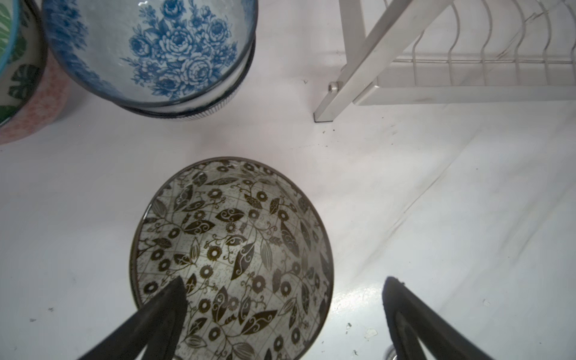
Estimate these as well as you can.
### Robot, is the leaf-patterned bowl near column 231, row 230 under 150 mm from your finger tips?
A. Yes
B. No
A.

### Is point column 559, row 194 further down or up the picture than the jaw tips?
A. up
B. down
A.

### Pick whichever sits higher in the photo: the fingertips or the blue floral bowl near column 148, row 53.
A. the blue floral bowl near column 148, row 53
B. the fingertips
A.

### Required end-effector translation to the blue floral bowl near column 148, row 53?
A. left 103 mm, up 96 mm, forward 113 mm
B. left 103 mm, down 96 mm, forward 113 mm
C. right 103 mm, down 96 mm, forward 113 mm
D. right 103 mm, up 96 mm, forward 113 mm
A.

